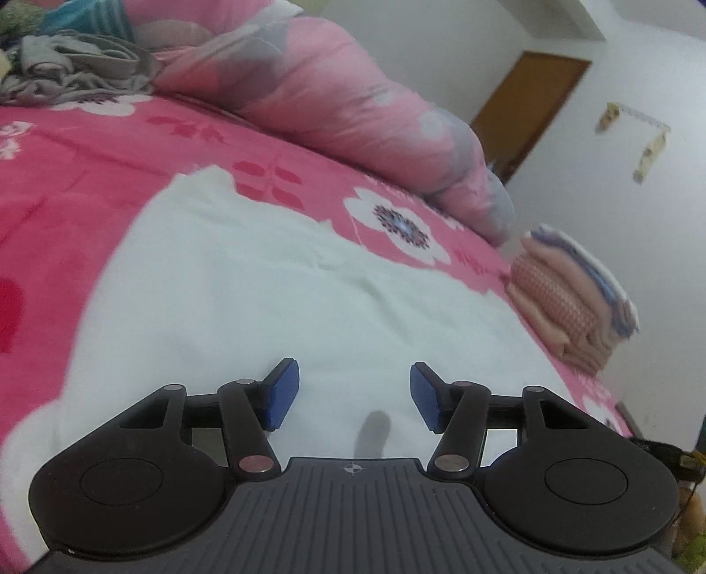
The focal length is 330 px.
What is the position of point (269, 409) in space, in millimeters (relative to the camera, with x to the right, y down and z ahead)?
(-26, 36, 95)

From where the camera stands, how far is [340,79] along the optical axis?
550 mm

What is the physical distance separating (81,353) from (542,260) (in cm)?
77.1

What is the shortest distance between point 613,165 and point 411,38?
171.9 centimetres

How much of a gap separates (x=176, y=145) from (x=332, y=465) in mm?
413

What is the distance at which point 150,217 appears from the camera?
18.3cm

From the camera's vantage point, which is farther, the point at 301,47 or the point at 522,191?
the point at 522,191

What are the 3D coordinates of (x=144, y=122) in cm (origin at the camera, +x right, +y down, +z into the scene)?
(-28.8, -23.4, 34.5)

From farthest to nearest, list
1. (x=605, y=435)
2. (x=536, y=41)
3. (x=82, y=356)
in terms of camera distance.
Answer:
(x=536, y=41) → (x=82, y=356) → (x=605, y=435)

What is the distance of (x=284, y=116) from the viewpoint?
0.562 metres

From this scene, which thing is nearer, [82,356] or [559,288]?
[82,356]

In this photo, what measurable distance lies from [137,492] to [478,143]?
107.4 centimetres

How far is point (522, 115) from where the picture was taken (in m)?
1.973

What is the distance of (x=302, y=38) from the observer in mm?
488

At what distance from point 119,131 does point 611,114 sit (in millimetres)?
2237

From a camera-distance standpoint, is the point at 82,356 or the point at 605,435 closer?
the point at 605,435

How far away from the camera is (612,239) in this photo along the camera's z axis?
1.260 m

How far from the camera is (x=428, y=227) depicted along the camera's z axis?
69.2cm

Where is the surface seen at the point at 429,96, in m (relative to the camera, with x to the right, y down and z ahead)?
(0.612, -1.591, 2.317)

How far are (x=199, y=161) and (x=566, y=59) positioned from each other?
2.723 meters

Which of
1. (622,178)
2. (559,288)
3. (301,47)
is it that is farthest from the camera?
(622,178)

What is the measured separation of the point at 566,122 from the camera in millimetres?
1636

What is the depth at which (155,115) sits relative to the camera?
1.246 ft
